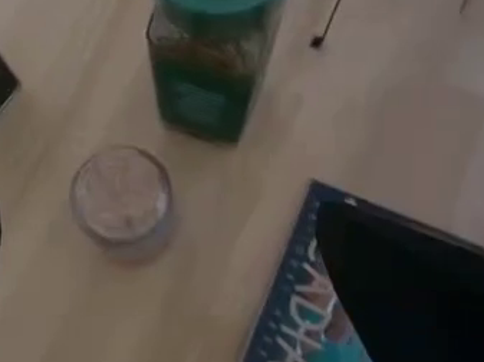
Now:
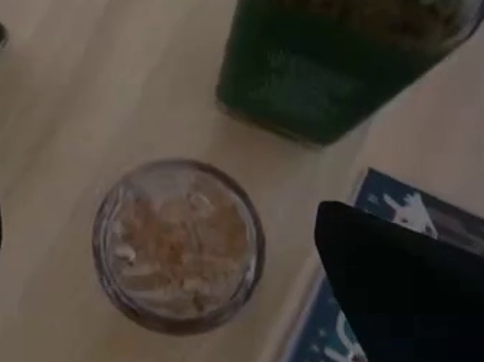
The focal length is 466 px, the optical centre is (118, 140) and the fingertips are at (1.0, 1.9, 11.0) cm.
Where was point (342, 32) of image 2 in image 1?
[200, 69]
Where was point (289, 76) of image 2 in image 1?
[186, 96]
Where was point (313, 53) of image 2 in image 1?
[193, 82]
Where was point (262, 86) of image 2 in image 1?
[177, 105]
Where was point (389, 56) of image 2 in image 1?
[226, 79]
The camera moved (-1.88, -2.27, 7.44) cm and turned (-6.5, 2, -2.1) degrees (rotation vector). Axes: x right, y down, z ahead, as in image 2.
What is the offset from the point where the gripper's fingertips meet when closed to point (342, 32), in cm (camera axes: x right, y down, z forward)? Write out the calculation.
Match in image 1: (200, 69)
Lens distortion: small
Corrected for the turn = (200, 69) rotated by (6.5, -2, 2.1) degrees = (189, 17)
Parallax in x = 189 - 342 = -153 px
Pixels from centre = 189 - 118 = 71 px
Depth = (focal length * move right - pixels from centre * move ahead) / parallax = (466 * (-1.88) - 71 * 7.44) / (-153) = (-876.08 - 528.24) / (-153) = -1404.32 / (-153) = 9.2 cm
Right of the camera = (x - centre x) * depth / focal length = (342 - 118) * 9.2 / 466 = 4.4 cm
Down from the camera = (y - centre y) * depth / focal length = (32 - 140) * 9.2 / 466 = -2.1 cm
Offset = (right, down, depth) - fingertips = (4.4, -2.1, 9.2) - (1.0, 1.9, 11.0) = (3.4, -4.0, -1.8) cm
Is that point where the fingertips would close? no
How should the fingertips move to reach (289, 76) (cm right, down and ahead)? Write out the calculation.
Match in image 1: (186, 96)
Lens distortion: small
Corrected for the turn = (186, 96) rotated by (6.5, -2, 2.1) degrees = (173, 44)
Parallax in x = 173 - 289 = -116 px
Pixels from centre = 173 - 118 = 55 px
Depth = (focal length * move right - pixels from centre * move ahead) / parallax = (466 * (-1.88) - 55 * 7.44) / (-116) = (-876.08 - 409.2) / (-116) = -1285.28 / (-116) = 11.1 cm
Right of the camera = (x - centre x) * depth / focal length = (289 - 118) * 11.1 / 466 = 4.1 cm
Down from the camera = (y - centre y) * depth / focal length = (76 - 140) * 11.1 / 466 = -1.5 cm
Offset = (right, down, depth) - fingertips = (4.1, -1.5, 11.1) - (1.0, 1.9, 11.0) = (3.1, -3.4, 0.1) cm
Is that point where the fingertips would close? no
